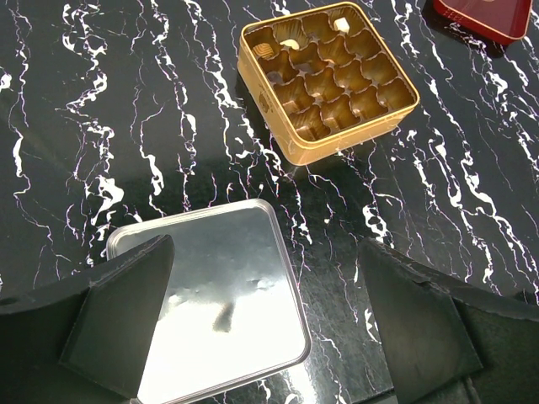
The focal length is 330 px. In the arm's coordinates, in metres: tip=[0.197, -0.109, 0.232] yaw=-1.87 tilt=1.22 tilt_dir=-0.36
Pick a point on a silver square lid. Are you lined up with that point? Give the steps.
Silver square lid: at (231, 328)
Where the gripper would land, going straight down: (235, 292)
Gap right in the image ≈ -0.002 m
Gap up in the image ≈ -0.036 m
Image right, in the arm's axes = (cos(yaw), sin(yaw)) = (cos(-1.87), sin(-1.87)) = (-0.295, -0.956)
Image up, in the arm's axes = (-sin(yaw), cos(yaw)) = (0.956, -0.295)
Move = gap right × image right + gap up × image up = -0.002 × (-0.295, -0.956) + (-0.036) × (0.956, -0.295) = (-0.034, 0.013) m
New position = tip + move = (0.197, -0.109) + (-0.034, 0.013) = (0.163, -0.096) m
Distance to move = √((-0.034)² + 0.013²) = 0.036 m
Lined up (within 0.02 m)? 0.036 ≥ 0.02, so no
